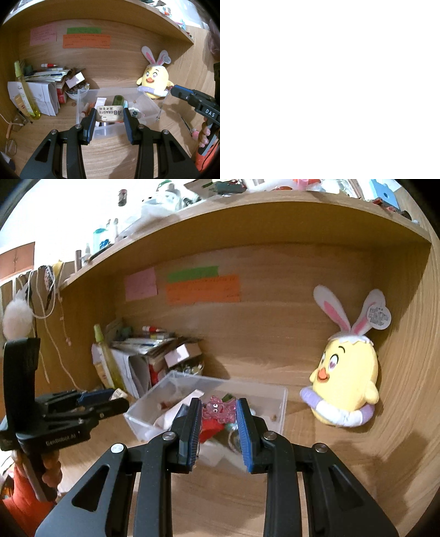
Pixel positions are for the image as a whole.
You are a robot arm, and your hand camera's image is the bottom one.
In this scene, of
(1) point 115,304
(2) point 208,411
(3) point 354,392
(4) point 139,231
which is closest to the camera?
(2) point 208,411

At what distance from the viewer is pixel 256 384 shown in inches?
12.40

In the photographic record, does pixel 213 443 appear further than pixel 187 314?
No

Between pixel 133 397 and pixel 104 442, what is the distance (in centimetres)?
16.6

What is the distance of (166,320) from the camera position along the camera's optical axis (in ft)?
1.55

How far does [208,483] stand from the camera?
21.3 cm

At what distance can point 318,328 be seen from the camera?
12.90 inches

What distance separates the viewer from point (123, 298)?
494 millimetres

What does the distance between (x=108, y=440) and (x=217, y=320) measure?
38.7 cm

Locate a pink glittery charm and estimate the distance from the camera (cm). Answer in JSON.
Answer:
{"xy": [219, 408], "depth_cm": 12.8}

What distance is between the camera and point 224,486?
20.6 centimetres

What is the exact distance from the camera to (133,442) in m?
0.29

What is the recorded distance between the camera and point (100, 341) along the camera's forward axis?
36.6 centimetres

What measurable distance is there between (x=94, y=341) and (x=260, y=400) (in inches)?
21.49

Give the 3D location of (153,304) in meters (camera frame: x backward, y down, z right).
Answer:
(-0.463, -0.173, -0.192)

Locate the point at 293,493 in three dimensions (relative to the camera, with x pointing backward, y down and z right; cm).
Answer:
(-4.2, 4.7, 2.7)

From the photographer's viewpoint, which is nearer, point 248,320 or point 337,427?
point 337,427

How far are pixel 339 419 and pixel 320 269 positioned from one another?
11.44 inches
